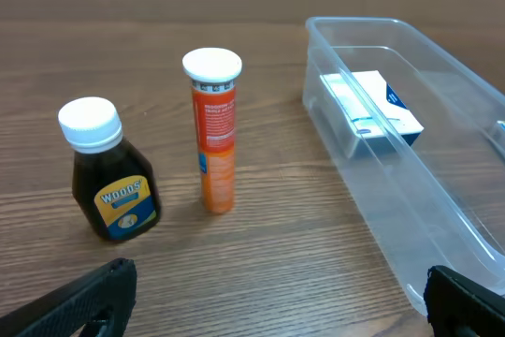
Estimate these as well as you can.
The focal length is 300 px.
From the fingertips, how far forward (along the gripper axis) is the bottle near (115, 192)?
4.0 in
Teleop check — nudging the hand 2 in forward, would it still be short of the container near (454, 214)? Answer yes or no.
Yes
Figure out whether the bottle near (115, 192) lies left or right of the hand.
Left
How far laterally do the gripper fingers have to travel to be aligned with the container near (454, 214)?
3.9 in to the right
